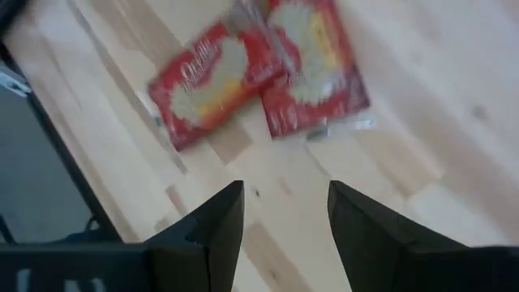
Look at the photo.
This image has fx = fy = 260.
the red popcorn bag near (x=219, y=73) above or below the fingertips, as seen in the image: Above.
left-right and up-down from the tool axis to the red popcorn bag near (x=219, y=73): Left: 6.0 cm, then up: 2.9 cm.
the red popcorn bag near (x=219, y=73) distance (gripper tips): 22.9 cm.
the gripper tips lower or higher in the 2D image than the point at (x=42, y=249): Higher.
